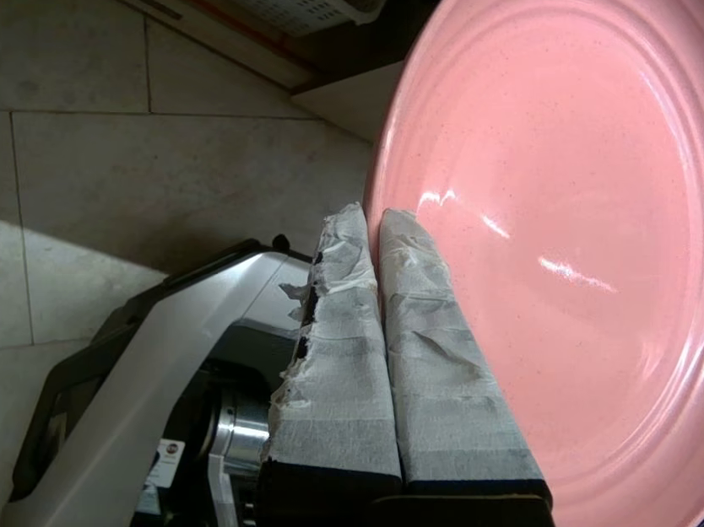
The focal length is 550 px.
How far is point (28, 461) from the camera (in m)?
0.603
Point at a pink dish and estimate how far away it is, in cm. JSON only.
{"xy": [586, 164], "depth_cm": 17.9}
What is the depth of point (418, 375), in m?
0.086
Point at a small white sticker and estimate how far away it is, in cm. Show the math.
Pixel: (170, 449)
Opposite edges: (157, 486), (173, 440)
Size in the image = √((173 − 157)² + (486 − 440)²) = 49 px
Real size ≈ 5.8 cm
Distance from the camera = focal length × real size ÷ size in the image = 550 × 5.8 ÷ 49 = 65.1 cm
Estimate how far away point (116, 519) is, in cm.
61.9
